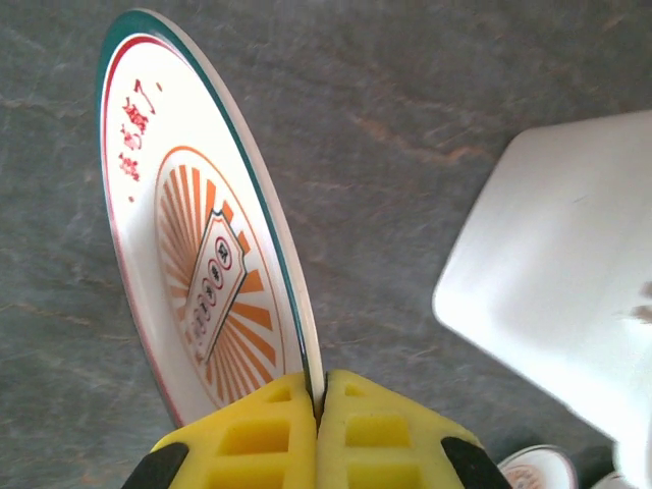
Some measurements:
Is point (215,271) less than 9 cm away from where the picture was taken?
No

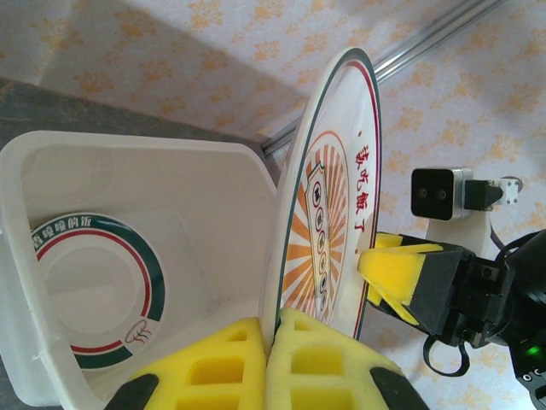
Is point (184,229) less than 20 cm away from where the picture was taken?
No

